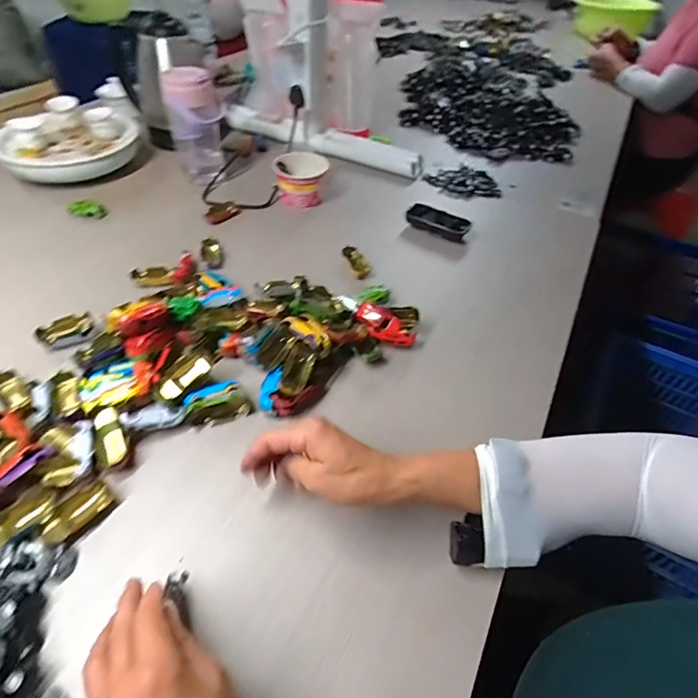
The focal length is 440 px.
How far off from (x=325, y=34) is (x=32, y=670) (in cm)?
100.1

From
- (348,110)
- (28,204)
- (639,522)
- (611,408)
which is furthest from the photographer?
(611,408)

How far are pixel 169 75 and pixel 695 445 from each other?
0.867 metres

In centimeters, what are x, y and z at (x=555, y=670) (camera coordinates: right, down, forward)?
(12.1, 18.9, 26.1)

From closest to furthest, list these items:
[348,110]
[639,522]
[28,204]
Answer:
[639,522], [28,204], [348,110]

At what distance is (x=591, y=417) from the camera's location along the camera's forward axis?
1.137m

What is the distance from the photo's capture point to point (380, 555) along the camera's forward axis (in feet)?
1.332

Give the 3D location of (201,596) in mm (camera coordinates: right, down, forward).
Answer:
(-125, 209, 375)

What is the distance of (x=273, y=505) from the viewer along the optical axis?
1.378 feet

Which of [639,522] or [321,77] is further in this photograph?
[321,77]

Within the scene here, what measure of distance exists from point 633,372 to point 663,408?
12.0cm

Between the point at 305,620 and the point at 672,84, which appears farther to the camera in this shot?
the point at 672,84

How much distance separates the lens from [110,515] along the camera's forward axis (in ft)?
1.373

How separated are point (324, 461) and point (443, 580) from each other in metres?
0.154

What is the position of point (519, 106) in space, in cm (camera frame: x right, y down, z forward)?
(35.1, -49.9, 91.1)

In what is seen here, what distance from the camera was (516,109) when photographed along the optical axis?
916mm

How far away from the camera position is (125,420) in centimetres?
44.8

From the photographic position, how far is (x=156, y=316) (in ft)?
1.703

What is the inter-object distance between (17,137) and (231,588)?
2.805ft

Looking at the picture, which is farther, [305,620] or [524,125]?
[524,125]

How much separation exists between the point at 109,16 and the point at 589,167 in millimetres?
1930

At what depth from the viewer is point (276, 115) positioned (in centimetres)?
98.4

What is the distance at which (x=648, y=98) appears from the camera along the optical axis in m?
0.938
